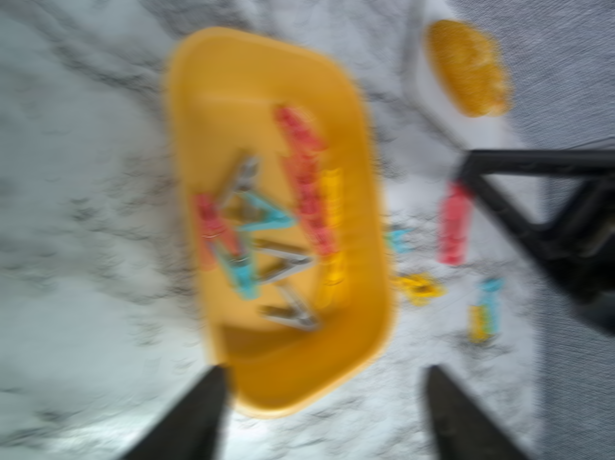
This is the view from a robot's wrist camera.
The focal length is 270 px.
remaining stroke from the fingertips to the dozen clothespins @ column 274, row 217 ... 14.6 cm
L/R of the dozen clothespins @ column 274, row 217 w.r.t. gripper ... left
